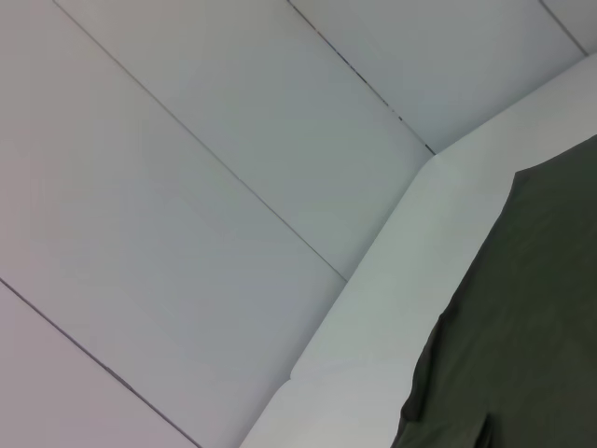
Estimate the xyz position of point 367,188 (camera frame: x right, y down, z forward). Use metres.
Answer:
(0.132, -0.080, 1.157)

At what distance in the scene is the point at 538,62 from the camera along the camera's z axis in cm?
96.5

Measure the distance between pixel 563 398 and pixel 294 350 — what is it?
0.619 m

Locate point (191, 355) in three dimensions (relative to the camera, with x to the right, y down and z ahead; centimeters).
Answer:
(-17.8, 20.4, 90.1)

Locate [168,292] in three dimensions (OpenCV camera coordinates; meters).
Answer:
(-0.217, 0.105, 0.909)

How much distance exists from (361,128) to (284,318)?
439mm

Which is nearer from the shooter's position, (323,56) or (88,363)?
(88,363)

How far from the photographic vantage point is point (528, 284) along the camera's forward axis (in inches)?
21.90

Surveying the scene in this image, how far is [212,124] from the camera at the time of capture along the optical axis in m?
1.020

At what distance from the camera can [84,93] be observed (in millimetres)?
918

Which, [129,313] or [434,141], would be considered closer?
[129,313]

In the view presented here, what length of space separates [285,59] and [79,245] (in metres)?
0.541

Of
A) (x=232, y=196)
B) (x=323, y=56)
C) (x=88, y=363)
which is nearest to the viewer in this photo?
(x=88, y=363)

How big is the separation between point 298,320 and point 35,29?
64.2 cm

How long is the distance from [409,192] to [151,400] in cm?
63.4

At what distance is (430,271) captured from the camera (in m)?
0.773

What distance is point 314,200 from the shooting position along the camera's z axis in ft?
3.577

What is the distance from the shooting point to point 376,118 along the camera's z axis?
1202 mm

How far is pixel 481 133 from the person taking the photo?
1.067 m

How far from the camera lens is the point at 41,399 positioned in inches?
30.93

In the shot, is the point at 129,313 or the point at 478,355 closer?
the point at 478,355

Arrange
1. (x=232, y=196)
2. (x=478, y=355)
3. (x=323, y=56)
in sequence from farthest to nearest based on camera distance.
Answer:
(x=323, y=56) > (x=232, y=196) > (x=478, y=355)

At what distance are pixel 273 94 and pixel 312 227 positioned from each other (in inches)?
10.57
